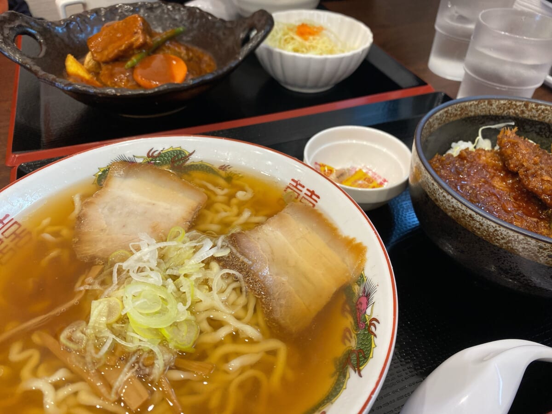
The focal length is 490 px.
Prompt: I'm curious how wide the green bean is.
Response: approximately 0.9 centimetres

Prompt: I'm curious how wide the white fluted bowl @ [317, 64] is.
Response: approximately 10.1 centimetres

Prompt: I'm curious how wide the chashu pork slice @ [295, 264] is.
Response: approximately 6.9 centimetres

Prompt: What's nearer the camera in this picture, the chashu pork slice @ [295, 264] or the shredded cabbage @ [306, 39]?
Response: the chashu pork slice

